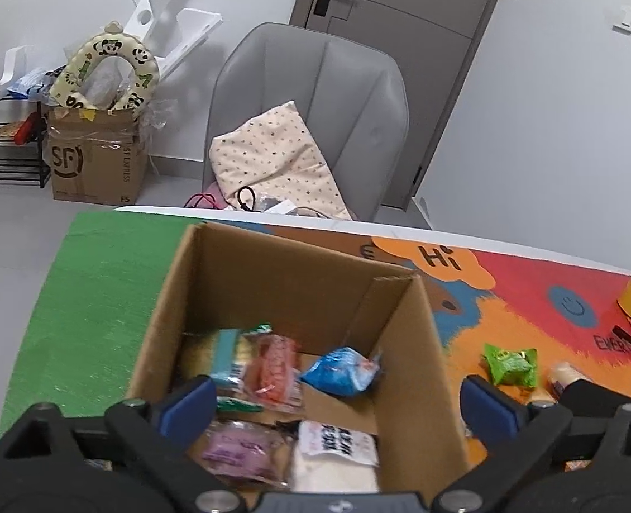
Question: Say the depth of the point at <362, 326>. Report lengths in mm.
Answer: 298 mm

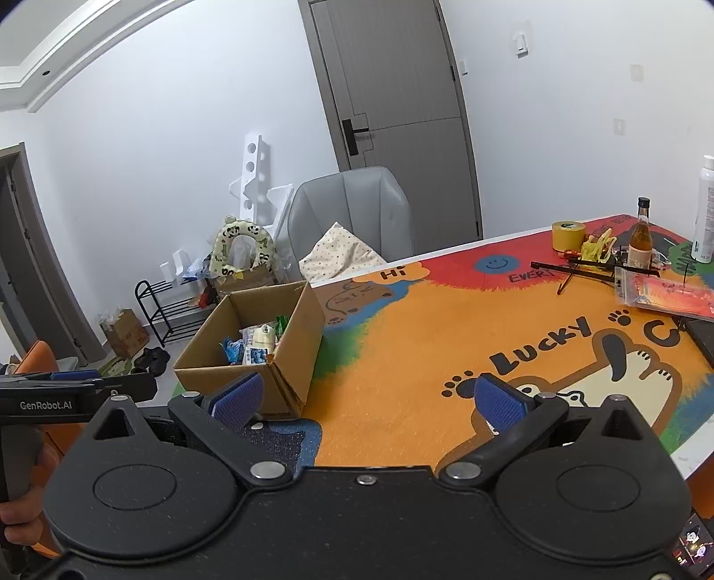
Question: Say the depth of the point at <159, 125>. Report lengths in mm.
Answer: 1658 mm

